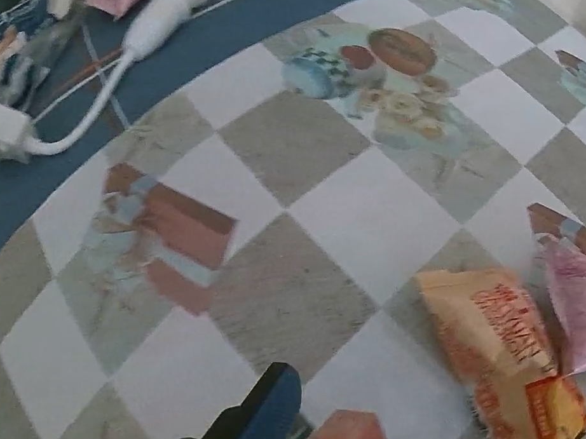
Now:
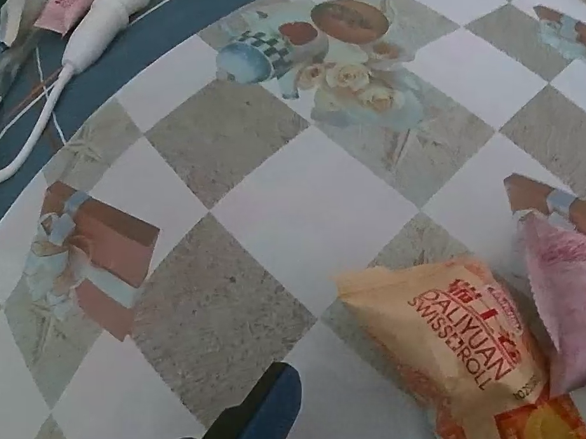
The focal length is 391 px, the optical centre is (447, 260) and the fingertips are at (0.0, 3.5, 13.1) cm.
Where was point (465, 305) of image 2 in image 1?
[508, 303]
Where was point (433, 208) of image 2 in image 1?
[472, 226]
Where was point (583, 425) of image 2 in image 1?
[583, 401]
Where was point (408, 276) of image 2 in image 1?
[464, 278]
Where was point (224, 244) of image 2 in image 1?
[299, 239]
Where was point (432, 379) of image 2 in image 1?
[481, 355]
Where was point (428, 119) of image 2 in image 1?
[469, 151]
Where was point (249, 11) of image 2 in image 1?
[310, 27]
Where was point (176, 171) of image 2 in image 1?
[251, 170]
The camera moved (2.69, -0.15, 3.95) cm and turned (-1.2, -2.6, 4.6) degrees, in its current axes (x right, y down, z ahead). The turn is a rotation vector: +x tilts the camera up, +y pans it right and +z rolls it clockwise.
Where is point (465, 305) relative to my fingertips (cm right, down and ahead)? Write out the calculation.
Match in image 1: (508, 303)
Lens distortion: small
Without the rotation = (508, 303) rotated by (1.2, 2.6, -4.6) degrees = (529, 289)
Shift in x = 529 - 465 = 64 px
Pixels from centre = 529 - 447 = 82 px
Depth = (focal length * move right - pixels from centre * move ahead) / shift = (391 * 2.69 - 82 * 3.95) / 64 = (1051.79 - 323.9) / 64 = 727.89 / 64 = 11.4 cm
Right of the camera = (x - centre x) * depth / focal length = (465 - 447) * 11.4 / 391 = 0.5 cm
Down from the camera = (y - centre y) * depth / focal length = (305 - 260) * 11.4 / 391 = 1.3 cm
From the fingertips = (right, down, depth) - fingertips = (0.5, 1.3, 11.4) - (0.0, 3.5, 13.1) = (0.5, -2.2, -1.7) cm
Is that point where the fingertips would close? no
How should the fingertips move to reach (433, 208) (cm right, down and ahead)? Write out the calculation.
Match in image 1: (472, 226)
Lens distortion: small
Without the rotation = (472, 226) rotated by (1.2, 2.6, -4.6) degrees = (487, 215)
Shift in x = 487 - 433 = 54 px
Pixels from centre = 487 - 447 = 40 px
Depth = (focal length * move right - pixels from centre * move ahead) / shift = (391 * 2.69 - 40 * 3.95) / 54 = (1051.79 - 158) / 54 = 893.79 / 54 = 16.6 cm
Right of the camera = (x - centre x) * depth / focal length = (433 - 447) * 16.6 / 391 = -0.6 cm
Down from the camera = (y - centre y) * depth / focal length = (208 - 260) * 16.6 / 391 = -2.2 cm
From the fingertips = (right, down, depth) - fingertips = (-0.6, -2.2, 16.6) - (0.0, 3.5, 13.1) = (-0.6, -5.7, 3.5) cm
Is that point where the fingertips would close? no
